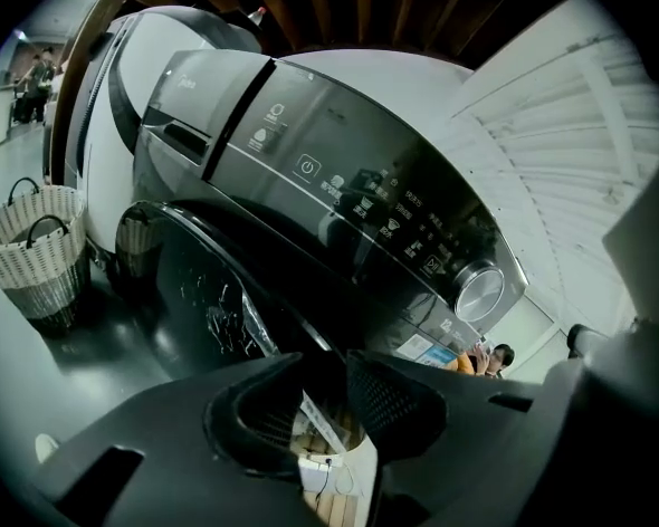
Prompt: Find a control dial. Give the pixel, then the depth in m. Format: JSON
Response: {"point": [477, 293], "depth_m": 0.13}

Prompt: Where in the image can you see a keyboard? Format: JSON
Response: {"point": null}

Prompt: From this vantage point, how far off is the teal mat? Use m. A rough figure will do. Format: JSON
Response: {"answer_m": null}

